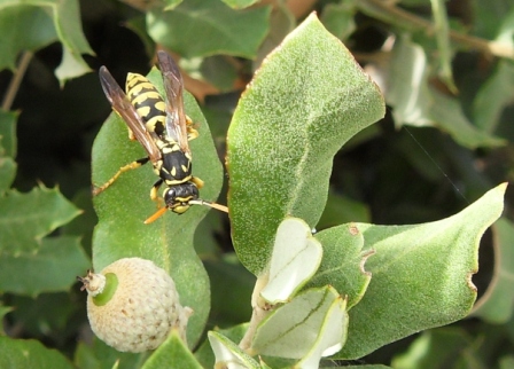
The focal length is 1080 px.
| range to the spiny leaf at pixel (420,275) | 10.4 cm |
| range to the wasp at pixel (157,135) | 13.7 cm |
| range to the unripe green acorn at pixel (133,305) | 10.6 cm |
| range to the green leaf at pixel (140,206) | 12.1 cm |
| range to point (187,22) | 14.7 cm |
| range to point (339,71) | 10.0 cm |
